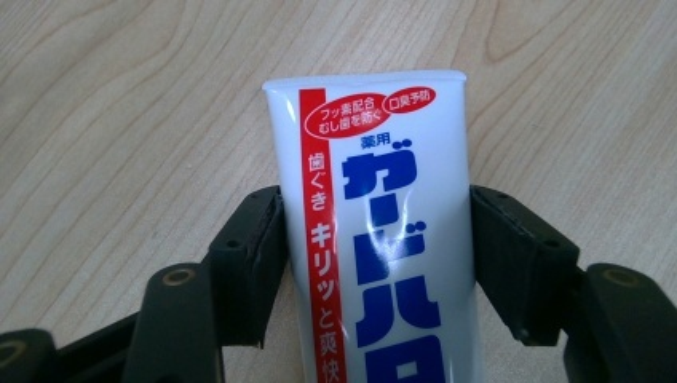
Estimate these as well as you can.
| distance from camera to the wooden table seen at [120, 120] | 4.4 in |
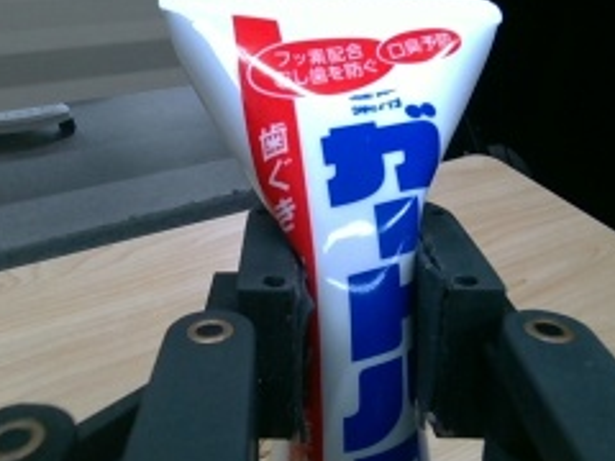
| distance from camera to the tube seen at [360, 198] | 3.4 in |
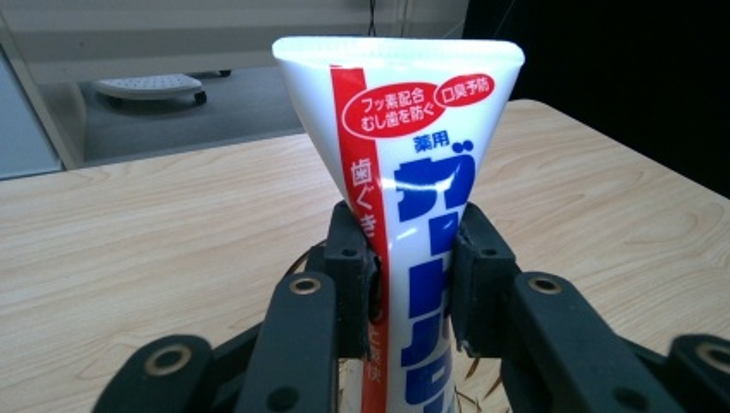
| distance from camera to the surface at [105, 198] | 10.7 in |
